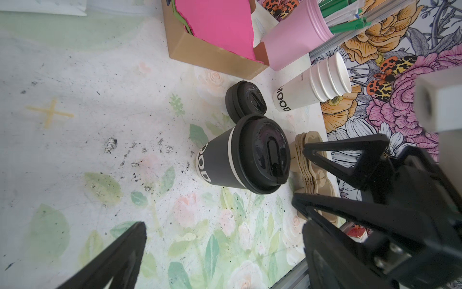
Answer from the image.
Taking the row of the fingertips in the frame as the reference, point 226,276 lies below it.
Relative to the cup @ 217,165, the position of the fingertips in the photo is lower.
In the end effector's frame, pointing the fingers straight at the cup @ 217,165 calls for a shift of 1 centimetre left and 2 centimetres down.
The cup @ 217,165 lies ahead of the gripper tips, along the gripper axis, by 10 centimetres.
